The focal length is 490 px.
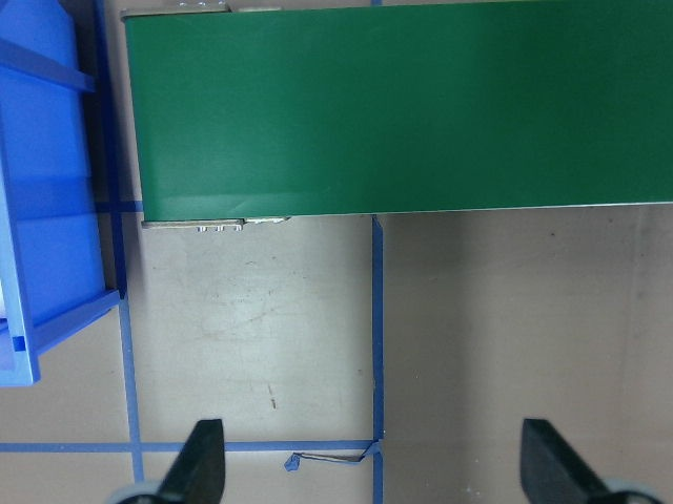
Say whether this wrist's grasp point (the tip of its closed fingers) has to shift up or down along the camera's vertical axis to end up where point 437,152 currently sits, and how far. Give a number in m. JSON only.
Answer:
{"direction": "up", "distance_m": 0.134}

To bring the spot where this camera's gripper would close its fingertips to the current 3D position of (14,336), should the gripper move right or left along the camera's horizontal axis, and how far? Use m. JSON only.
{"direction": "left", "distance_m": 0.226}

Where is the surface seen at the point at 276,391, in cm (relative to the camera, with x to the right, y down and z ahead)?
(-6.1, 13.3, 47.1)

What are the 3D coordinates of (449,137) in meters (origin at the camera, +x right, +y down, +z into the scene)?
(0.082, -0.088, 0.365)

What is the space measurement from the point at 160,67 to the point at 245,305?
215mm

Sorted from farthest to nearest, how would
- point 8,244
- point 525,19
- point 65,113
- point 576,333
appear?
point 576,333, point 65,113, point 525,19, point 8,244

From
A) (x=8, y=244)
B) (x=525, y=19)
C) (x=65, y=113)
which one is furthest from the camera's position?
(x=65, y=113)

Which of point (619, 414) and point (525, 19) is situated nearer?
point (525, 19)

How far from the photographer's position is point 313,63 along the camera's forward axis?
35.8cm

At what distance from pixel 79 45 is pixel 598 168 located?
440 mm

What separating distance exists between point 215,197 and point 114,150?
13.3cm

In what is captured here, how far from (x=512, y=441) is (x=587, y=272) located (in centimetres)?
17.9

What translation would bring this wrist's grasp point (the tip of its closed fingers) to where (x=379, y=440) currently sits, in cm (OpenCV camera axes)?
(2.7, 12.5, 31.7)

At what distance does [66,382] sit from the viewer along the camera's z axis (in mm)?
471

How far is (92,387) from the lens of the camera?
0.472 m

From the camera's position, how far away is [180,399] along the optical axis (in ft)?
1.553

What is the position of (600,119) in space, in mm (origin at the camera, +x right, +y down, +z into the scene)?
(195, -101, 362)

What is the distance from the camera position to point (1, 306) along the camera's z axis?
1.159 ft

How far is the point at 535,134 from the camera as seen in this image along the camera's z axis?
0.364 metres

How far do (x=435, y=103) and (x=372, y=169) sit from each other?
67 mm

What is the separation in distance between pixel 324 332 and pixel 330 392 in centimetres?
6.0

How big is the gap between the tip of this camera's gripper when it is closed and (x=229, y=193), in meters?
0.255

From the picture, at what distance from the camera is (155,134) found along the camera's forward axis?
36.7 cm

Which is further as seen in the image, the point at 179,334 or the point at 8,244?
the point at 179,334

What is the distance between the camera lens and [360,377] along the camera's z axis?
1.535 ft

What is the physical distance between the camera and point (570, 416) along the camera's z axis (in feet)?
1.550

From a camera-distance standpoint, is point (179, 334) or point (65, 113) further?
point (179, 334)
